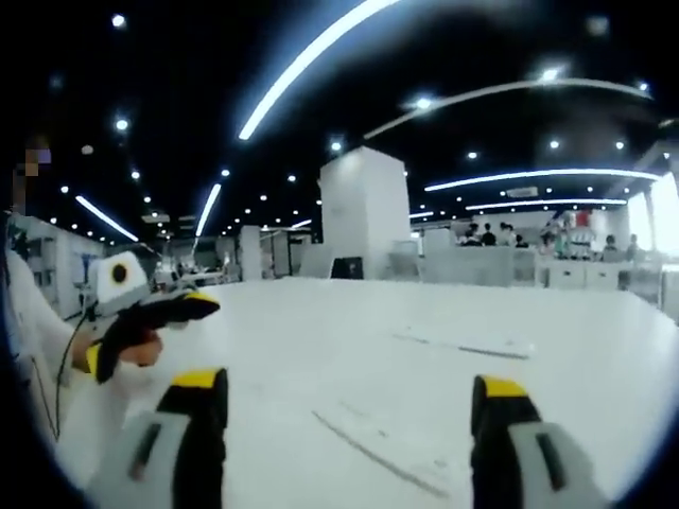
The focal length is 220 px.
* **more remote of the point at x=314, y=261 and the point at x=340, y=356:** The point at x=314, y=261
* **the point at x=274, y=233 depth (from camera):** 5.23 m
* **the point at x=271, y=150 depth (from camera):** 2.85 m
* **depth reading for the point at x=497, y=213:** 5.00 m
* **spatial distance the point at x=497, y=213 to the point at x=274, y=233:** 5.94 m
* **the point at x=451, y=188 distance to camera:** 4.65 m
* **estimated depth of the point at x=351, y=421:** 0.17 m
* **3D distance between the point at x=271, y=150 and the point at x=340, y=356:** 3.42 m
